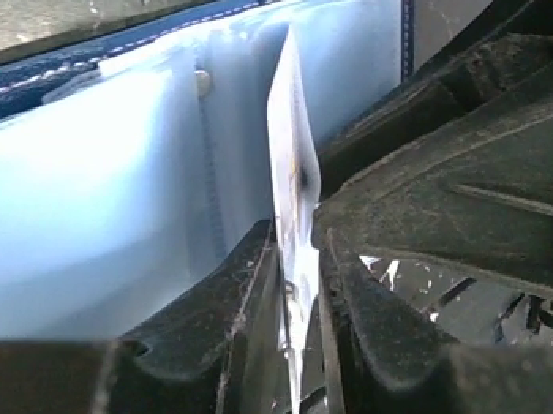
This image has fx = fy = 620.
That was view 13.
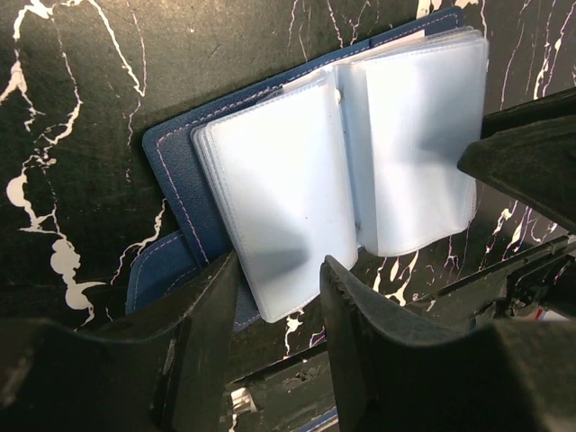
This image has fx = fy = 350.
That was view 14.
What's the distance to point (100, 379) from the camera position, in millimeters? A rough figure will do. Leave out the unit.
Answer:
47
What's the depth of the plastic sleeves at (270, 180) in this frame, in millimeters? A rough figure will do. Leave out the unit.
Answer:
134
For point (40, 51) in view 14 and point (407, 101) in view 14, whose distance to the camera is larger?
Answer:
point (407, 101) in view 14
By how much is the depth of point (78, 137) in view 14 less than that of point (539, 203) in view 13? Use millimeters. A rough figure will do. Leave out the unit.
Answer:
34
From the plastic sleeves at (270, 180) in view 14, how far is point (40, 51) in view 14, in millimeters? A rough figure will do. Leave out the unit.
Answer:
79
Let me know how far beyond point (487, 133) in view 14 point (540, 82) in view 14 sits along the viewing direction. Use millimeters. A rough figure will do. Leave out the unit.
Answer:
76
